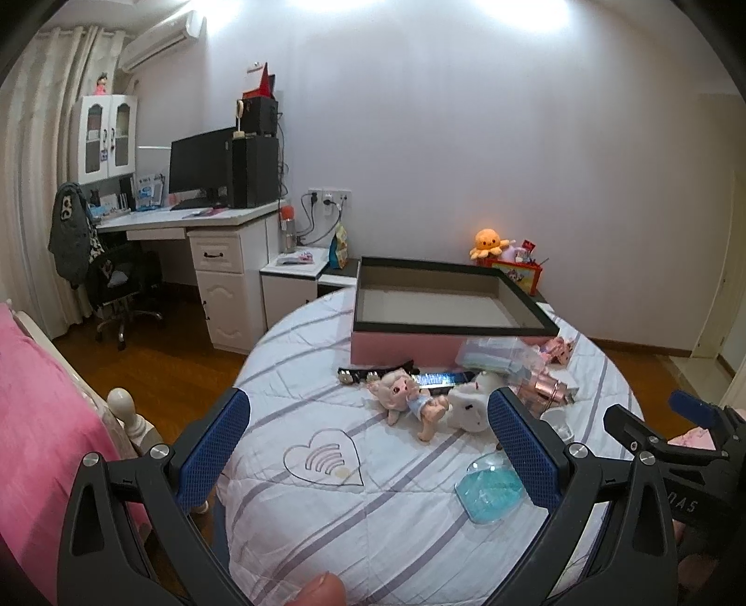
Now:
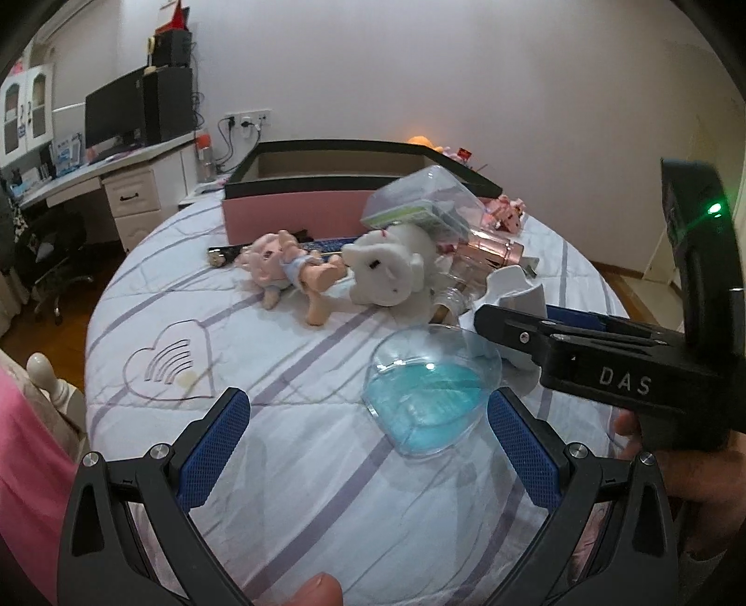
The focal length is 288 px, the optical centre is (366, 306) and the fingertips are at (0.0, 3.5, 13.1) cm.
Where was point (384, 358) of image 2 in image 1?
[469, 467]
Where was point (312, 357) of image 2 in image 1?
[425, 464]
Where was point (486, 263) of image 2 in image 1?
[538, 399]
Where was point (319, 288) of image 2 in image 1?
[432, 420]
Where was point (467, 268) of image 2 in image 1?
[526, 402]
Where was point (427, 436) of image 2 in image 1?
[489, 513]
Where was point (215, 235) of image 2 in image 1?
[337, 350]
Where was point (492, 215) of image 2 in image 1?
[549, 353]
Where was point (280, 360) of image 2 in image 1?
[405, 465]
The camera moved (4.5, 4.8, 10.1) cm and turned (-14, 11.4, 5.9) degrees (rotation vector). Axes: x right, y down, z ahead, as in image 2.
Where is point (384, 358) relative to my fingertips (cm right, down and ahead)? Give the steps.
In image 1: (469, 467)
Lens distortion: too large to triangulate
Depth ~ 16.1 cm
Right of the camera = (x - centre x) * depth / focal length = (384 - 366) * 16.1 / 288 = 1.0 cm
Down from the camera = (y - centre y) * depth / focal length = (358 - 306) * 16.1 / 288 = 2.9 cm
Offset = (right, down, depth) - fingertips = (1.0, 2.9, 16.1) - (0.0, 3.5, 13.1) = (1.0, -0.6, 3.0) cm
If I closed now, would that point be between the fingertips? no
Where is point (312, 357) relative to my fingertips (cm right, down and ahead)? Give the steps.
In image 1: (425, 464)
Lens distortion: too large to triangulate
Depth ~ 15.7 cm
Right of the camera = (x - centre x) * depth / focal length = (312 - 366) * 15.7 / 288 = -2.9 cm
Down from the camera = (y - centre y) * depth / focal length = (357 - 306) * 15.7 / 288 = 2.8 cm
Offset = (right, down, depth) - fingertips = (-2.9, 2.8, 15.7) - (0.0, 3.5, 13.1) = (-2.9, -0.7, 2.6) cm
If I closed now, would that point be between the fingertips? no
